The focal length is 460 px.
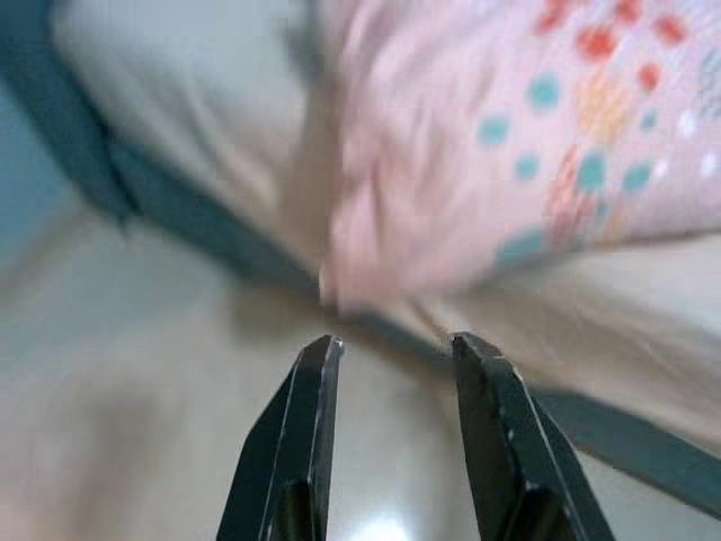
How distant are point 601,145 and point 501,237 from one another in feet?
0.331

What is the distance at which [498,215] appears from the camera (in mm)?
329

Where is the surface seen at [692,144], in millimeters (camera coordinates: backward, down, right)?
(-365, -97, 269)

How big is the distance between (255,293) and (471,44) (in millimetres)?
625

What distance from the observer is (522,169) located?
1.059 feet

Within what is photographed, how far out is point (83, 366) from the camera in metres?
0.769

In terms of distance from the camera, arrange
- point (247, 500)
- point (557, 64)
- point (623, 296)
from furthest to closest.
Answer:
point (623, 296) > point (557, 64) > point (247, 500)

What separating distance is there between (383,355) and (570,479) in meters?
0.774

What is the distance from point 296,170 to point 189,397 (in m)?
0.469

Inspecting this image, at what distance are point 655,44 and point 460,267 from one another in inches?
9.63

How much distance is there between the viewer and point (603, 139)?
338mm

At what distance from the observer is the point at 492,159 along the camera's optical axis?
1.058 feet

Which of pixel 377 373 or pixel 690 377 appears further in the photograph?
pixel 377 373

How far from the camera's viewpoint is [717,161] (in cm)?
37.5

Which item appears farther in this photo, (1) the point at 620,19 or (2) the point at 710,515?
(2) the point at 710,515

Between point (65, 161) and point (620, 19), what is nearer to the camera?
point (620, 19)

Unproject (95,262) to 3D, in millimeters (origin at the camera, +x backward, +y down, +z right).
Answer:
(-846, -5, -492)

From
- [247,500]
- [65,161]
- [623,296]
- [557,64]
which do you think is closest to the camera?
[247,500]

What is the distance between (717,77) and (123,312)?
876mm

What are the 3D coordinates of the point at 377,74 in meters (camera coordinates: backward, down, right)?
(-0.350, -0.146, 0.014)

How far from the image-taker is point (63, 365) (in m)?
0.768

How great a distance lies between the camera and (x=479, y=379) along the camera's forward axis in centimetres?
9.1

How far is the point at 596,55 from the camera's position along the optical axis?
1.150 ft
